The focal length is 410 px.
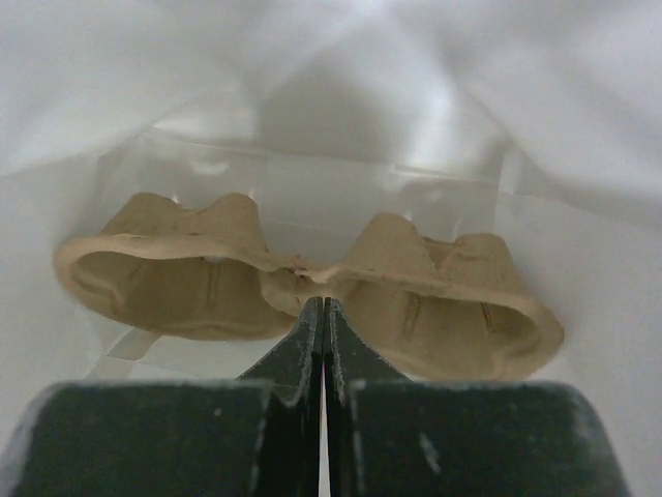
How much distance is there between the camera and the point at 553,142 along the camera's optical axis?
20.2cm

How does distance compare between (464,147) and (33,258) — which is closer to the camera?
(464,147)

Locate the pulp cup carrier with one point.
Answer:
[434,300]

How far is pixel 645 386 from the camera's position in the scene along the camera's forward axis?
0.251 meters

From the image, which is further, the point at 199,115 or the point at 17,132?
the point at 17,132

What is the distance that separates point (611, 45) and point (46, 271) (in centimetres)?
37.4

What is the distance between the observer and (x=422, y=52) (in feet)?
0.642

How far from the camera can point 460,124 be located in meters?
0.206

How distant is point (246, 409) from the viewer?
0.032 metres

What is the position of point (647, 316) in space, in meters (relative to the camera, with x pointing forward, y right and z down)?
(0.232, 0.184, 0.039)

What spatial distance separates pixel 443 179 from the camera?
219 mm

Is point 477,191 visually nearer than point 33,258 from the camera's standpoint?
Yes

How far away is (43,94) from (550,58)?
0.279m

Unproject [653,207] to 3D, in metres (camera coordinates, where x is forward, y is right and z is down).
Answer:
(0.207, 0.168, -0.022)

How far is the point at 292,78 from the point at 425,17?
71 mm

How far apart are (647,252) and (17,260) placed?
41.2cm

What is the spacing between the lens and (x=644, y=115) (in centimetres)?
19.0

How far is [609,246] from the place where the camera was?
0.718ft
